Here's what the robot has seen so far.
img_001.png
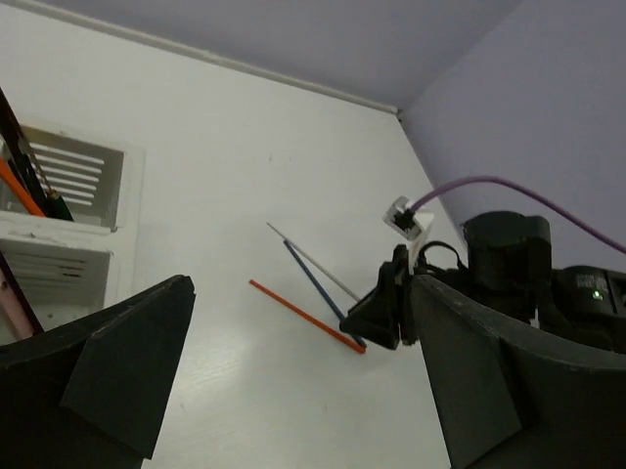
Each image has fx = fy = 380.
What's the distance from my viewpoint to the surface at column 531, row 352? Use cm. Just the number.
7.1
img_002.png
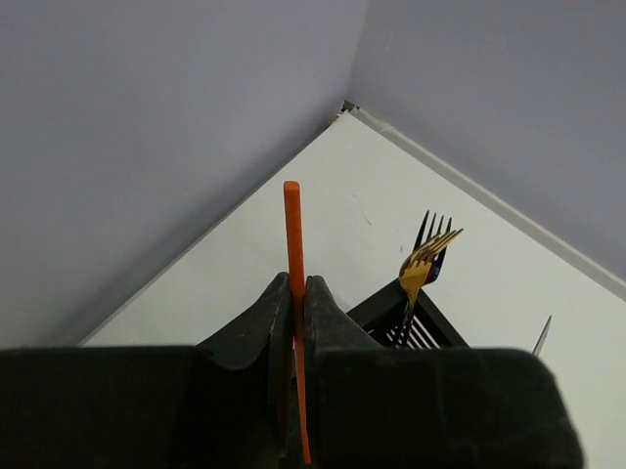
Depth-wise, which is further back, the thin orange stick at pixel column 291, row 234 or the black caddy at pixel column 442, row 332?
black caddy
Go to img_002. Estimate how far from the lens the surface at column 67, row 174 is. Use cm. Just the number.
26.3
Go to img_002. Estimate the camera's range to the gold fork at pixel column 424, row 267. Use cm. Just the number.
26.6
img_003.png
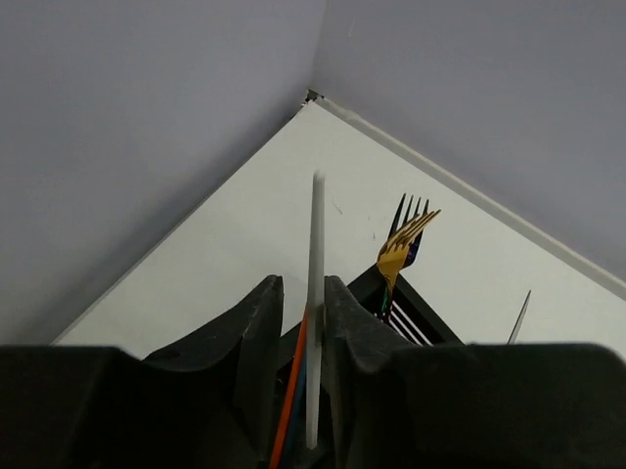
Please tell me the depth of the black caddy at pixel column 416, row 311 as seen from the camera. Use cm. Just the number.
28.3
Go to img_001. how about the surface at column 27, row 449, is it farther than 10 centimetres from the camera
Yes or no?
no
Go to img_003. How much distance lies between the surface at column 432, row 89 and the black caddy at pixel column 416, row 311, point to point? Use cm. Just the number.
31.1
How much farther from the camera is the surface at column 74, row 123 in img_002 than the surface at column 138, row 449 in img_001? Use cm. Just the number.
13.9
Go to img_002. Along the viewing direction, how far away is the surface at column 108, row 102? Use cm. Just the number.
25.3
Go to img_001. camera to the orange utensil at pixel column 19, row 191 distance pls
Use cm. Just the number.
26.3
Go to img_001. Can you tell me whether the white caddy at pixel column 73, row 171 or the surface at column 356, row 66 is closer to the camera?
white caddy at pixel column 73, row 171
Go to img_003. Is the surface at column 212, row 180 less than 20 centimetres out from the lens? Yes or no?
no
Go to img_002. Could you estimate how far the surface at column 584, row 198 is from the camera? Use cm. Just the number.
45.7
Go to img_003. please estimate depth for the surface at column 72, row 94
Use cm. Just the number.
24.1
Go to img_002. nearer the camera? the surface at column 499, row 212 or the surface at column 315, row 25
surface at column 315, row 25
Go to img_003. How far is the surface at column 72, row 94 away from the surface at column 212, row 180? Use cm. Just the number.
23.3
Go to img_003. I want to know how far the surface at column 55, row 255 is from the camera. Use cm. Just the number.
31.5
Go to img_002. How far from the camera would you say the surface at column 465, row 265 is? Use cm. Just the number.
46.3
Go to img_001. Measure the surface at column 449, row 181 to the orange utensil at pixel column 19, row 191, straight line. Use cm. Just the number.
84.9
